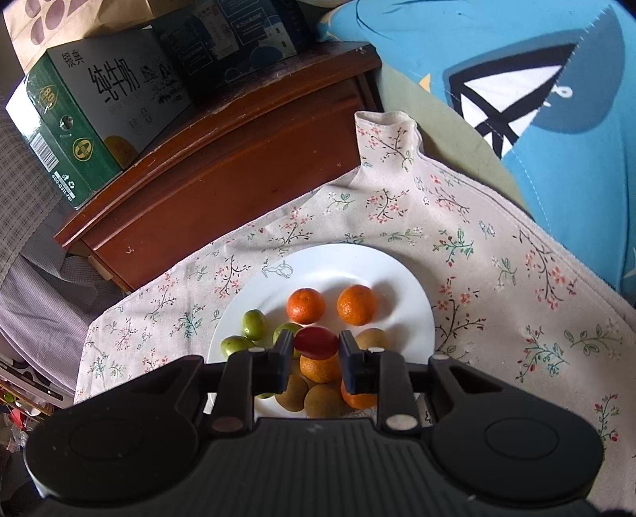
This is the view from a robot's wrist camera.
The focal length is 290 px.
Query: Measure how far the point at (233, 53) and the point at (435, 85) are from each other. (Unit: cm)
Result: 40.2 centimetres
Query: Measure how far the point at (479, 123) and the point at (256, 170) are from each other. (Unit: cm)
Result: 26.2 centimetres
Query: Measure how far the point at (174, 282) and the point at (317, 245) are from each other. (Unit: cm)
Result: 21.3 centimetres
